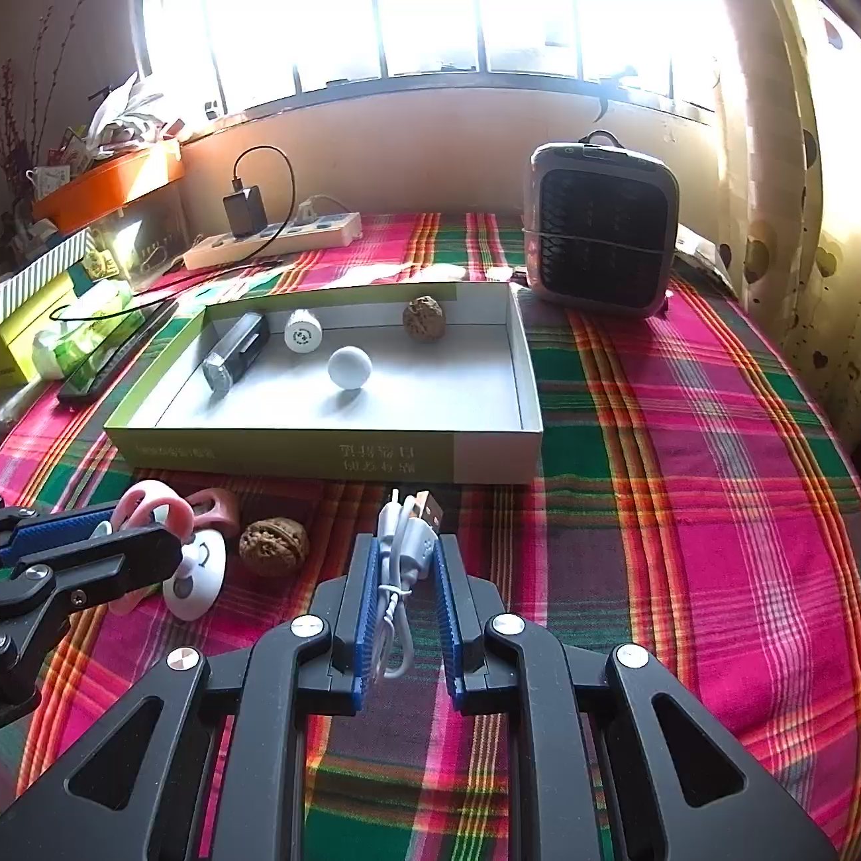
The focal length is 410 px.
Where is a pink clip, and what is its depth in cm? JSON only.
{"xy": [214, 506], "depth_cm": 17.3}
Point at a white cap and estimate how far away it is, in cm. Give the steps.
Location: (303, 333)
Edge pixels: (302, 308), (302, 353)
Span in pixels = 353 − 308 = 45 px
Real span ≈ 3.1 cm
Depth = focal length × real span ÷ span in pixels = 410 × 3.1 ÷ 45 = 28.2 cm
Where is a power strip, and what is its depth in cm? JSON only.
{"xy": [332, 231], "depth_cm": 43.0}
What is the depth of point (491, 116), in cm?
41.6
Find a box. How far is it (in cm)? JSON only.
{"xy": [450, 408], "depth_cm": 22.5}
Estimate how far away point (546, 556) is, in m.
0.161
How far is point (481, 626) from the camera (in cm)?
7.9
